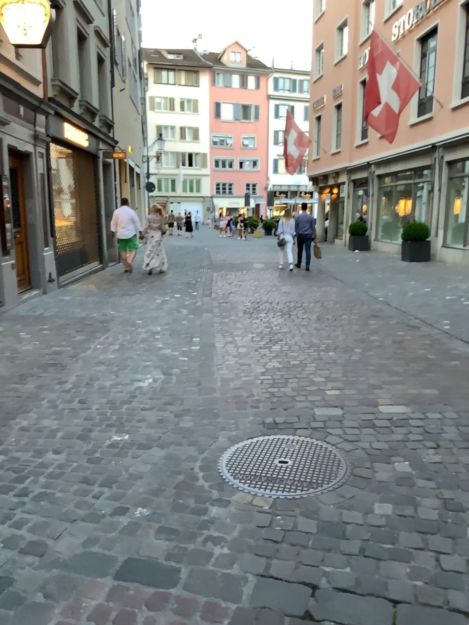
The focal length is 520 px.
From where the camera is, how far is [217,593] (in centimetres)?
186

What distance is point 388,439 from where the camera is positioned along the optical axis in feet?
10.2

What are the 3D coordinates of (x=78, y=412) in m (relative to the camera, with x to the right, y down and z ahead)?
(-1.07, 0.74, 3.56)

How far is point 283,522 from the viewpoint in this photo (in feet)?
7.52

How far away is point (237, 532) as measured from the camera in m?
2.22

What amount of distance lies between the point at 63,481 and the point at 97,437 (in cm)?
54

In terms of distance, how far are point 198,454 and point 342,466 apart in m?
0.82

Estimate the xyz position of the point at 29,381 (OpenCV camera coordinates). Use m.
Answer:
(-1.66, 0.61, 4.21)

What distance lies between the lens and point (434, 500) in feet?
8.05

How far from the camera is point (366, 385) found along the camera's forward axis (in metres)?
4.09

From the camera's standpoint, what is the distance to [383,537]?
2.17m

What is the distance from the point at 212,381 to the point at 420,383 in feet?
5.54

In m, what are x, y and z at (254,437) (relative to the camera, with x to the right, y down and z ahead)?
(0.13, 0.82, 3.22)

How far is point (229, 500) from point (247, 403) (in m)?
1.37

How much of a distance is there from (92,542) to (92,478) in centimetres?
54

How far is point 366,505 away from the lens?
2416 millimetres

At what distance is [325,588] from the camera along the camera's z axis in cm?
187
